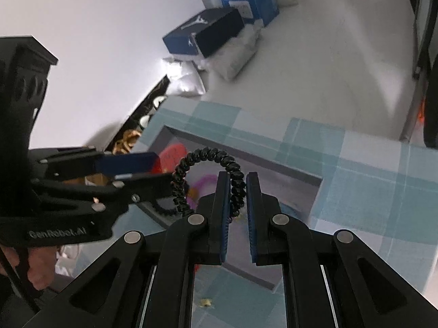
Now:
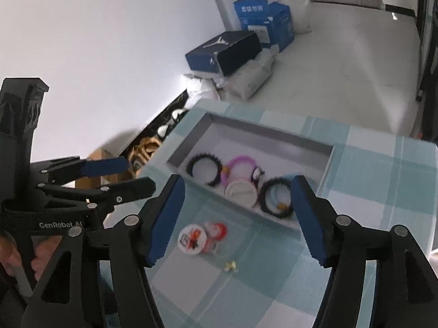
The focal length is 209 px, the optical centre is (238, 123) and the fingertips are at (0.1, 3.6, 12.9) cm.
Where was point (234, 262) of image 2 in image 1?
[209, 299]
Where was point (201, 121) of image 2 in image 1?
[162, 133]
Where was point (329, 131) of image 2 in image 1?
[319, 138]
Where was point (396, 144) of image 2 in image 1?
[401, 157]
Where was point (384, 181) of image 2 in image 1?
[385, 206]
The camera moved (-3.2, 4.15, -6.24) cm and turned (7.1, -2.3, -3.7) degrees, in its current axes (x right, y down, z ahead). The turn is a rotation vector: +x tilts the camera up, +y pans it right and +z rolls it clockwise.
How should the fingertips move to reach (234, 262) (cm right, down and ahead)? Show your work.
Same point in image 1: (209, 299)
Lens distortion: too large to triangulate
Depth ≈ 19.6 cm
Right of the camera ≈ -0.4 cm
Down from the camera ≈ 15.5 cm
From the fingertips = (right, down, depth) - fingertips = (-0.4, 15.5, 19.6) - (0.1, 3.6, 12.9) = (-0.5, 11.9, 6.7) cm
Would the fingertips close on that exact spot? no
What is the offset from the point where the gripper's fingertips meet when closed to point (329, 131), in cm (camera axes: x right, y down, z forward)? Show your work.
Same point in image 1: (319, 138)
Lens distortion: small
Corrected for the turn = (319, 138) rotated by (-7.1, 2.3, 3.7) degrees = (328, 171)
Shift in y = 171 - 131 = 40 px
Pixels from centre = 171 - 123 = 48 px
Depth = (focal length · move down - pixels from centre · move ahead) / shift = (209 · 4.15 - 48 · (-6.24)) / 40 = (867.35 - (-299.52)) / 40 = 1166.87 / 40 = 29.2 cm
Right of the camera ≈ 13.6 cm
Down from the camera ≈ 1.1 cm
From the fingertips = (right, down, depth) - fingertips = (13.6, 1.1, 29.2) - (0.1, 3.6, 12.9) = (13.5, -2.5, 16.3) cm
Would the fingertips close on that exact spot? no
